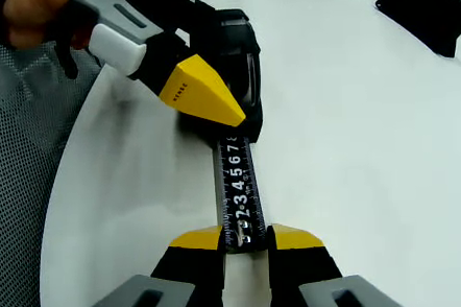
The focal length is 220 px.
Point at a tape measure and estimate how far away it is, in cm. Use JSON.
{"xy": [244, 227], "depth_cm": 11.4}
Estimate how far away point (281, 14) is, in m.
0.347
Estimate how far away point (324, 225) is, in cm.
12.3
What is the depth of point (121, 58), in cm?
10.3
